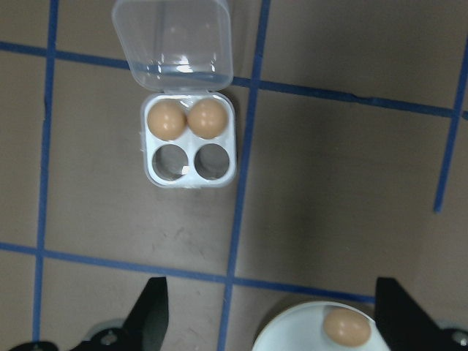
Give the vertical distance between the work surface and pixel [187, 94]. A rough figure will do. Approx. 0.03 m.
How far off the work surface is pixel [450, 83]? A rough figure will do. Approx. 0.00 m.
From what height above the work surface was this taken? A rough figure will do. Approx. 0.40 m.
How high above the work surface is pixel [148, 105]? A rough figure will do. Approx. 0.03 m.
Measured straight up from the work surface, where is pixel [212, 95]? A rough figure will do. Approx. 0.03 m.
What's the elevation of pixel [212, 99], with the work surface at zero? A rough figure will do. Approx. 0.04 m.
